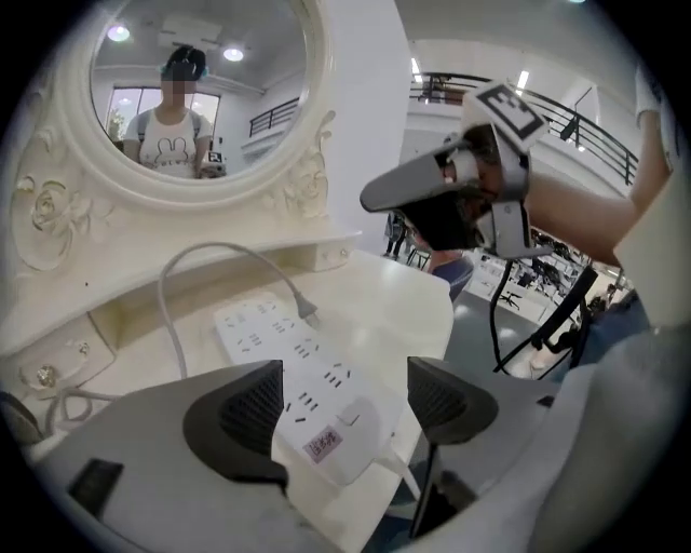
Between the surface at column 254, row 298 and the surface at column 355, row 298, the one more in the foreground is the surface at column 254, row 298.
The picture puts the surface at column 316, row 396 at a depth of 116 millimeters.
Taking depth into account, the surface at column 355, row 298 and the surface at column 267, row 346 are 196 millimeters apart.
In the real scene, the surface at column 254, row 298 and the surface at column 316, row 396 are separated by 159 millimeters, point to point.
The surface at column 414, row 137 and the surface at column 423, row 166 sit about 3864 millimeters from each other.
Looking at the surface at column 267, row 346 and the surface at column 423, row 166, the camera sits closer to the surface at column 423, row 166.
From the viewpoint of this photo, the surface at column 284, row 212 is 373 millimeters away.
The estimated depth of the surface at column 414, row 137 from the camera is 2545 millimeters.
